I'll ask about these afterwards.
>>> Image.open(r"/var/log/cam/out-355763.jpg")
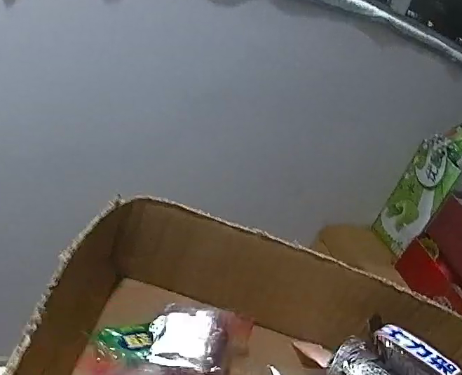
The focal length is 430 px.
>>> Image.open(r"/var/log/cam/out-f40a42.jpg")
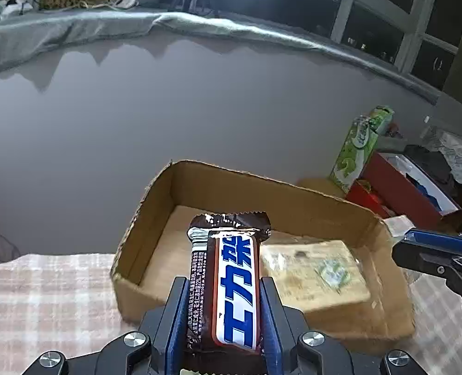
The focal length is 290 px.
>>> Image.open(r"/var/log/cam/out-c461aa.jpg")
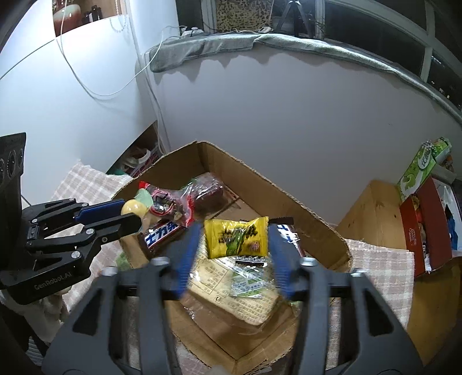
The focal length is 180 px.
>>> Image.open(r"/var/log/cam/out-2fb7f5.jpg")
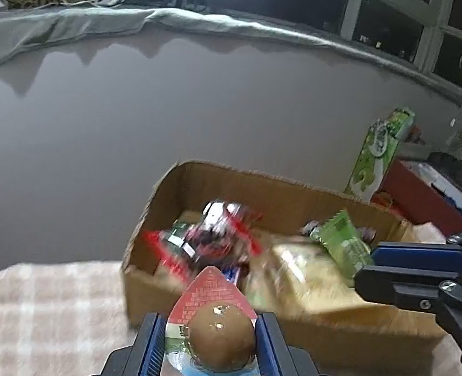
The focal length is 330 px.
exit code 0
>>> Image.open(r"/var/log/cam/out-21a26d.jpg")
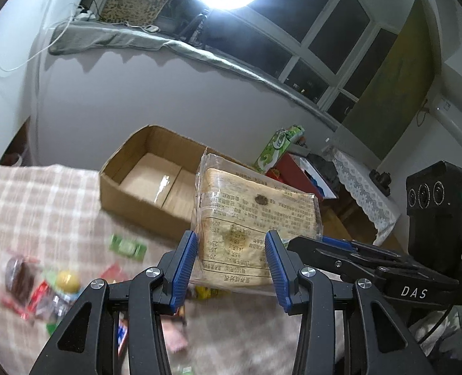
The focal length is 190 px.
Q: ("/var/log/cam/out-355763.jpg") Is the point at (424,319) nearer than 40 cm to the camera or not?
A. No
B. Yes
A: B. Yes
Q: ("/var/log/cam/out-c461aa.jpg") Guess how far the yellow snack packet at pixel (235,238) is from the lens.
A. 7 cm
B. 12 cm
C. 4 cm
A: B. 12 cm
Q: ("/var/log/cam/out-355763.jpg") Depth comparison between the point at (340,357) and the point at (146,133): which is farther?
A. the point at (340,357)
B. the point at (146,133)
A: B. the point at (146,133)
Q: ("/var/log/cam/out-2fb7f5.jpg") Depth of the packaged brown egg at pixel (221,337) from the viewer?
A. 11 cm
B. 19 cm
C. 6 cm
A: A. 11 cm
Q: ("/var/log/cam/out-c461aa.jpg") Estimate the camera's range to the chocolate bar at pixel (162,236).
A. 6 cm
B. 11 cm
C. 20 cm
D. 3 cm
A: C. 20 cm
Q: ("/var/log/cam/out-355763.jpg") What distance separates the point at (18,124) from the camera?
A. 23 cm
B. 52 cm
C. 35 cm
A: B. 52 cm
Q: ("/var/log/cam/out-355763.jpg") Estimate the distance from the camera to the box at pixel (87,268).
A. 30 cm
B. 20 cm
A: B. 20 cm
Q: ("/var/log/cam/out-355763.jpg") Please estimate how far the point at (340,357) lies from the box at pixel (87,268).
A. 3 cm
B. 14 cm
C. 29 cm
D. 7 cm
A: B. 14 cm
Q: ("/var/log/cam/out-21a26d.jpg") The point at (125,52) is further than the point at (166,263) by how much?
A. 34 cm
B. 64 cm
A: A. 34 cm
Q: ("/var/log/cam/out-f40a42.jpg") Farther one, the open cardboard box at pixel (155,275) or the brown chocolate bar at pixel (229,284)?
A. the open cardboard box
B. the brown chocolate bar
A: A. the open cardboard box
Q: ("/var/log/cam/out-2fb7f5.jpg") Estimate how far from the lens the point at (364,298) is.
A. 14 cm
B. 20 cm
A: A. 14 cm
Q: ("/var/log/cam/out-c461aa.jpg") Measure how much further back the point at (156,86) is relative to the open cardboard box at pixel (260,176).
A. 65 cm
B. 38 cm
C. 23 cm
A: B. 38 cm
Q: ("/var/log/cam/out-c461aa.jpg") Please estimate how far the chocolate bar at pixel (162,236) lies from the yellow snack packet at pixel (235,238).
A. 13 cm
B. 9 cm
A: A. 13 cm
